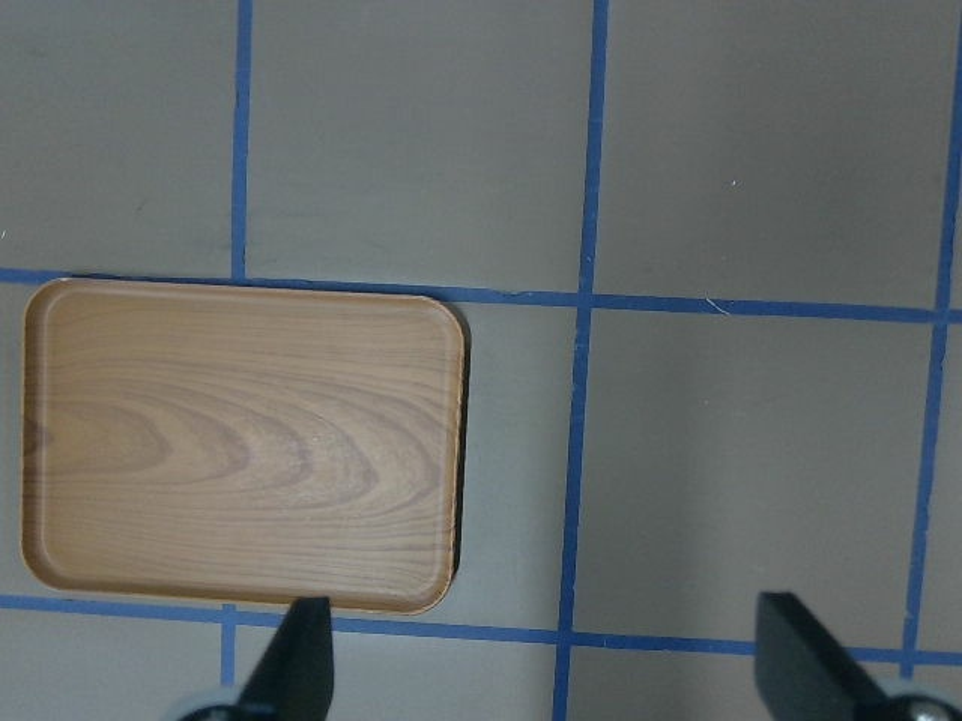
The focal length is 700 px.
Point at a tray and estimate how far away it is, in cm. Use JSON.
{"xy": [241, 445], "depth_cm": 49.9}
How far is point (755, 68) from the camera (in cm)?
47.3
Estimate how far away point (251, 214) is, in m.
0.49
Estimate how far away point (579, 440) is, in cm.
49.2
